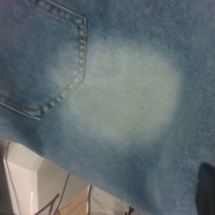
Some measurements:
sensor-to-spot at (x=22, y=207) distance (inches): 47
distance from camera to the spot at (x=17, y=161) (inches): 46
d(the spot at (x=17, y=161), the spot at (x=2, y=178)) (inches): 5
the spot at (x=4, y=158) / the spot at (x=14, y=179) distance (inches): 4
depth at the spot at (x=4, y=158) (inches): 47
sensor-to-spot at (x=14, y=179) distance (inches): 46
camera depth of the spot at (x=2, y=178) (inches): 47
